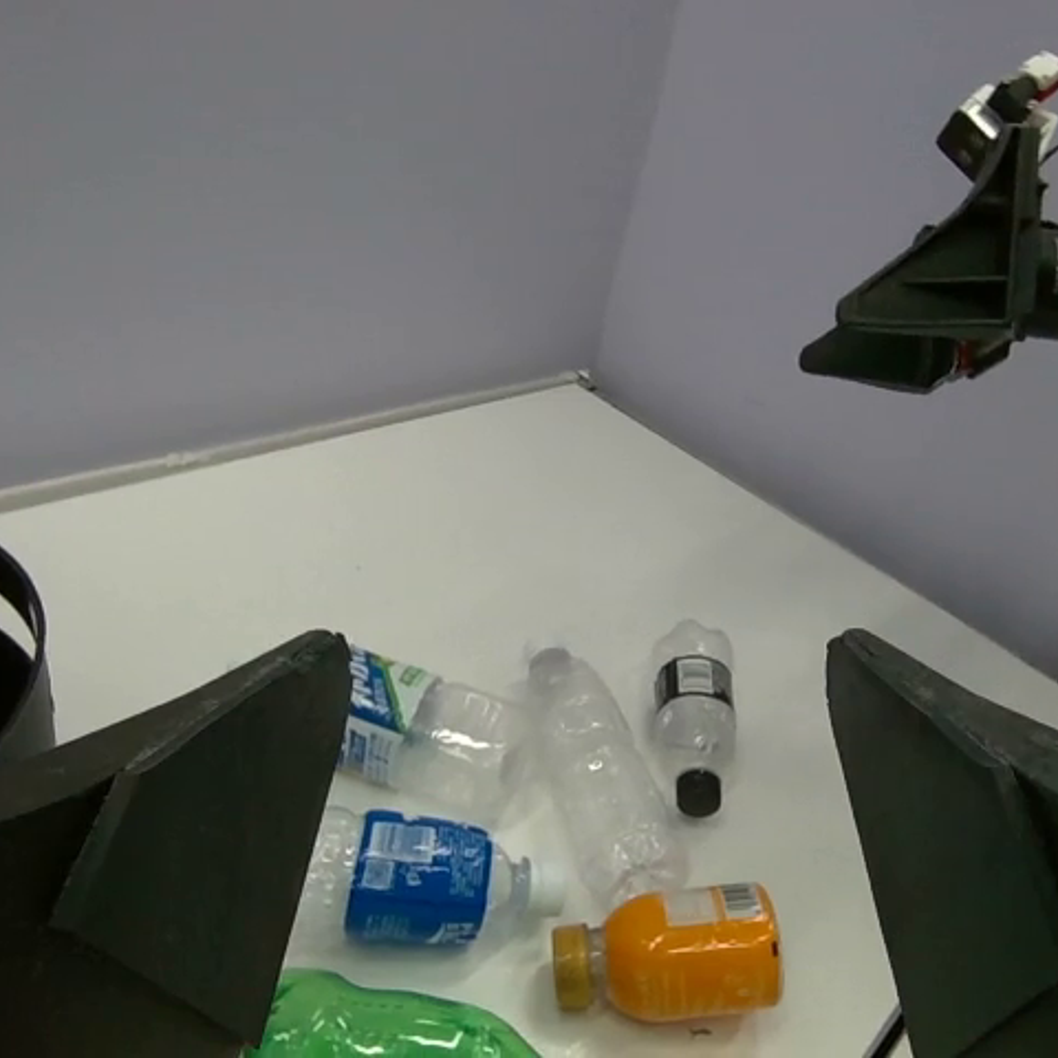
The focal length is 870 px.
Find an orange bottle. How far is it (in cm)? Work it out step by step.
Pixel: (682, 953)
Endpoints: (554, 969), (778, 945)
Span in pixels = sqrt((778 - 554)^2 + (969 - 945)^2) = 225 px
Physical span ≈ 11.6 cm
Depth = focal length * physical span / span in pixels = 870 * 11.6 / 225 = 44.9 cm
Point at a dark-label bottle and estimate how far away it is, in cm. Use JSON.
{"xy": [691, 702], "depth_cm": 60.2}
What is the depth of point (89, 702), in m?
0.546
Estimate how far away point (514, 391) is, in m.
1.071
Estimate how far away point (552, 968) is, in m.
0.470
